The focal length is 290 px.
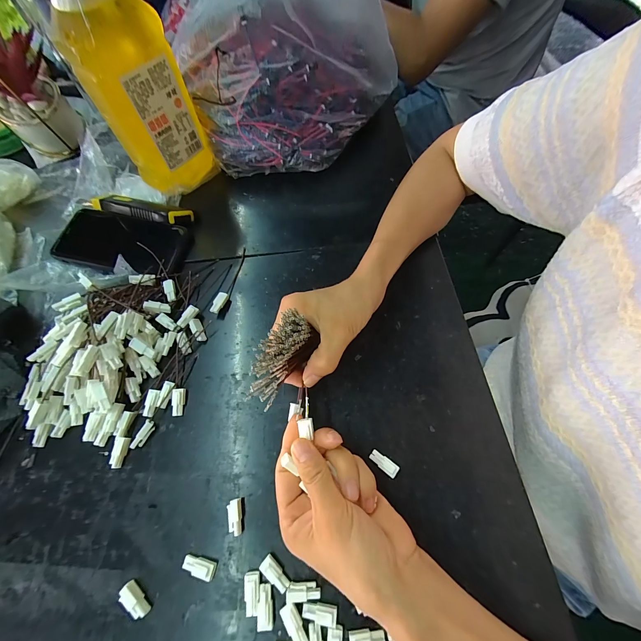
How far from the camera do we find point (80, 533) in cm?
23.8

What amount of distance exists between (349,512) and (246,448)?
116mm

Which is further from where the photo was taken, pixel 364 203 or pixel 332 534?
pixel 364 203

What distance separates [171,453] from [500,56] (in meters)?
0.957

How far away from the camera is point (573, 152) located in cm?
21.1

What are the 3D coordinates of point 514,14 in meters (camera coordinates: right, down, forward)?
(0.386, -0.607, 0.568)

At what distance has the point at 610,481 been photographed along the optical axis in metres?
0.203

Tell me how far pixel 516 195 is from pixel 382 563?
32.4 centimetres

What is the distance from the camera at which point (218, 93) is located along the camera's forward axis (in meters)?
0.348

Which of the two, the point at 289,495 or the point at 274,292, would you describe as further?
the point at 274,292

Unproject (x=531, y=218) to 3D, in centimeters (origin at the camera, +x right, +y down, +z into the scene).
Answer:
(21.1, -10.2, 28.7)

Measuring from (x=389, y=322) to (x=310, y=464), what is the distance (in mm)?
165

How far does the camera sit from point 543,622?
203 millimetres

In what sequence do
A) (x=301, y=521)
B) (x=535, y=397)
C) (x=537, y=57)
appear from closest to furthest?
(x=301, y=521) → (x=535, y=397) → (x=537, y=57)

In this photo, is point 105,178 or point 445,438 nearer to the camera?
point 445,438

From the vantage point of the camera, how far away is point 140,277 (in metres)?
0.318

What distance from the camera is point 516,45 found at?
24.10 inches

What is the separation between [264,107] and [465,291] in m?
1.070

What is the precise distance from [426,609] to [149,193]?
494mm

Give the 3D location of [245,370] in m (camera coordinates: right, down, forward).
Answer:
(-0.076, 0.051, 0.291)

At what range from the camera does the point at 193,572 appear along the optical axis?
0.719ft

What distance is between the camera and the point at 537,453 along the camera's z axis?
10.18 inches

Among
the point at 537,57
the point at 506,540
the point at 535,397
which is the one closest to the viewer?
the point at 506,540
